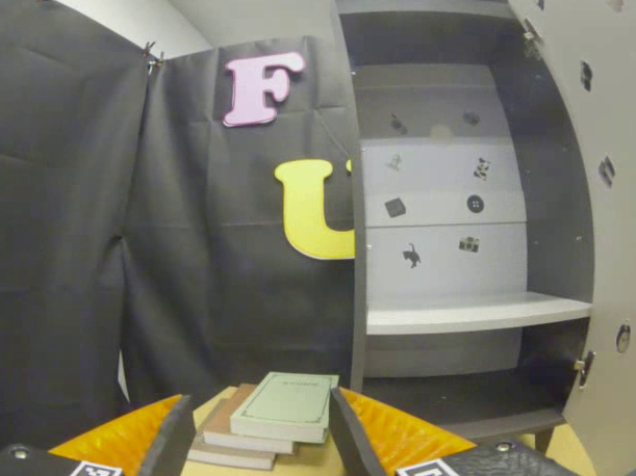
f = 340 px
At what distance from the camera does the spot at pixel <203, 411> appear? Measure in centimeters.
73.4

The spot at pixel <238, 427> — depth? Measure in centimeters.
52.0

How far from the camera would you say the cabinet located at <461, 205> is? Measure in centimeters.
69.5

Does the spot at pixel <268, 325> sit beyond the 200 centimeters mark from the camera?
No

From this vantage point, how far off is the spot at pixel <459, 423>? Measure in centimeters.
43.2

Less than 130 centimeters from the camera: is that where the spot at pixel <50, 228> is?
Yes

